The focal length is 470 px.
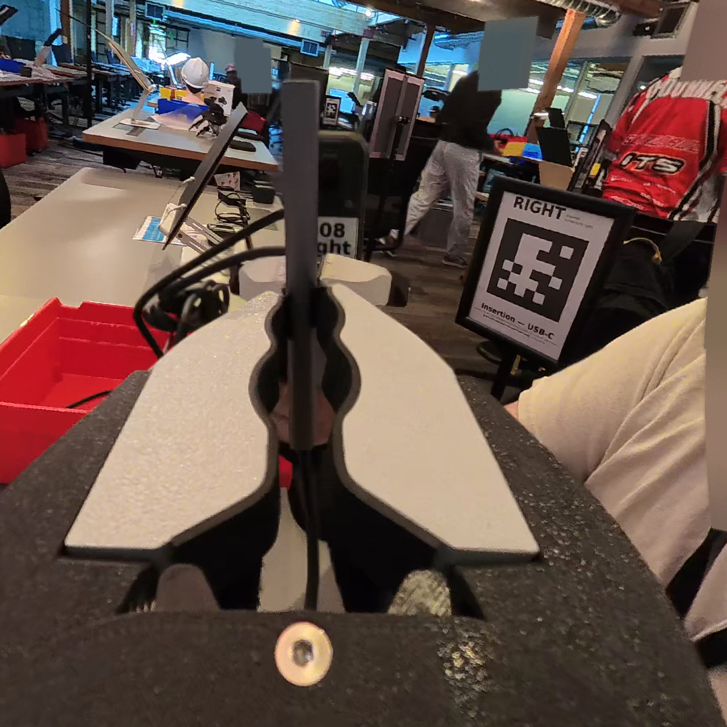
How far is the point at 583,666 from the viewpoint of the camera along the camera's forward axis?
2.30 inches

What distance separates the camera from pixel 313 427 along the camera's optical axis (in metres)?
0.152

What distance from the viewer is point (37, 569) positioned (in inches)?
2.28

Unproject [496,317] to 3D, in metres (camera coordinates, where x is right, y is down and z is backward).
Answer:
(0.257, -0.098, -0.964)

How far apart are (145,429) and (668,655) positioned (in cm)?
7.7

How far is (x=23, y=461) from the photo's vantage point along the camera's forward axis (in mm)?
394

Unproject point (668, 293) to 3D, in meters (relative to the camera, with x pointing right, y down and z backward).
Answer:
(0.886, -0.219, -1.489)

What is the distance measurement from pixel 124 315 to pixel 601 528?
58.2 centimetres

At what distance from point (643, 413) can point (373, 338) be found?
390 mm

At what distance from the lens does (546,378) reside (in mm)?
499

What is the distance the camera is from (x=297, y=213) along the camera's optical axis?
115 mm

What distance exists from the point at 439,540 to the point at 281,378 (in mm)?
97

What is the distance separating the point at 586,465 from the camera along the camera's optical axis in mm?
458

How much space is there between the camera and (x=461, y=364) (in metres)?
2.500

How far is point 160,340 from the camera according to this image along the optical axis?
54.2 centimetres

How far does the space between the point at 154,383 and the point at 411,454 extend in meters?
0.051

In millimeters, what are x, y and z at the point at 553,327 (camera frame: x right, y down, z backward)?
(335, -71, -890)
